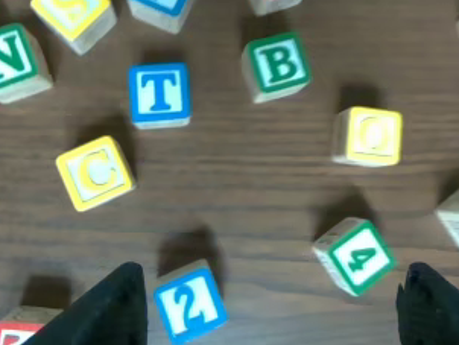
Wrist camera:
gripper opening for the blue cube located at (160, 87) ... 3.0 cm
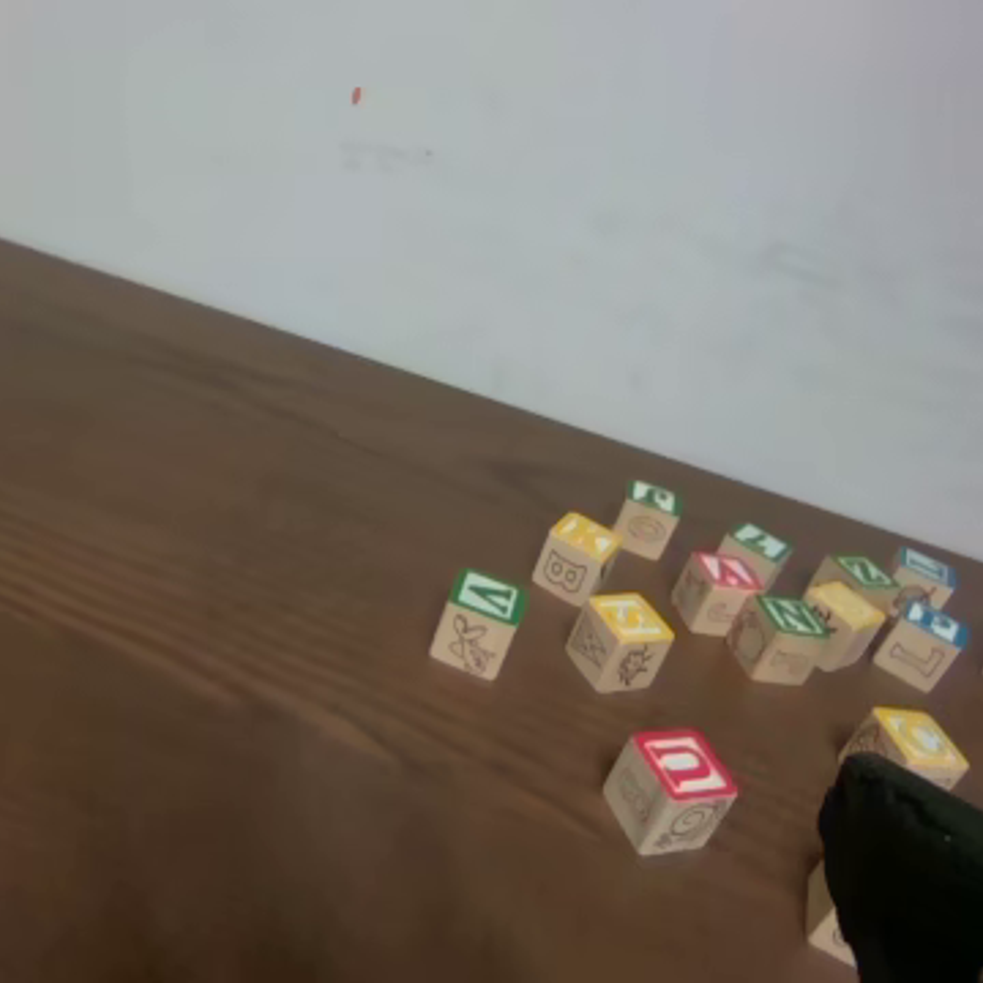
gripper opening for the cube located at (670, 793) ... 4.1 cm
